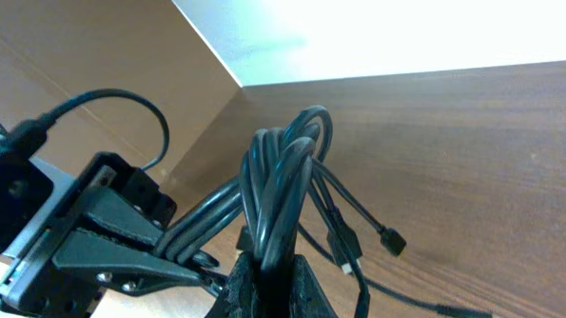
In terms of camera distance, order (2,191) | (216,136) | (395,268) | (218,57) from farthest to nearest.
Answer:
(218,57)
(216,136)
(395,268)
(2,191)

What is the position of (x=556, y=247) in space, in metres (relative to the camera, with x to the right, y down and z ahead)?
(0.300, 0.097, 0.339)

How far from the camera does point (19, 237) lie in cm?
16.9

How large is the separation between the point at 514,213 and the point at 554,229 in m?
0.041

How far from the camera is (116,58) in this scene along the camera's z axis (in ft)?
2.770

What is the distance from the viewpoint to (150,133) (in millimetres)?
935

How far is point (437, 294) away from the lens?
0.371 metres

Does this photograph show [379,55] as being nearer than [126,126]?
Yes

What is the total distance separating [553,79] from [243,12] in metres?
0.675

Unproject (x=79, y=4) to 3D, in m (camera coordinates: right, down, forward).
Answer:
(-0.516, -0.392, 0.772)

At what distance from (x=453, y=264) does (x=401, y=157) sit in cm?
20.1

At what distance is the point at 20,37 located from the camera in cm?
70.2

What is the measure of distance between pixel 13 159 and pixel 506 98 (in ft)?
1.990

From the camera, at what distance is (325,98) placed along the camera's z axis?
0.782 meters

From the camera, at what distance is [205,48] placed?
103.0 centimetres

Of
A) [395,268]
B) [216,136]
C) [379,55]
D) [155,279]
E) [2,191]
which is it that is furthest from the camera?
[216,136]

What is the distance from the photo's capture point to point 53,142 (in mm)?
768

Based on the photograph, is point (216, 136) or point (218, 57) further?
point (218, 57)

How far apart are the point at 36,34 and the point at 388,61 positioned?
82.1 cm

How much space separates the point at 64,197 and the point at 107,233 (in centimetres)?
4.2

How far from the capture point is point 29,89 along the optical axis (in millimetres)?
723

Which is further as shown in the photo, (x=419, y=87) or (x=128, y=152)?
(x=128, y=152)

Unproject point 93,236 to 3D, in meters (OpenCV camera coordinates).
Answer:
(-0.103, 0.042, 0.166)
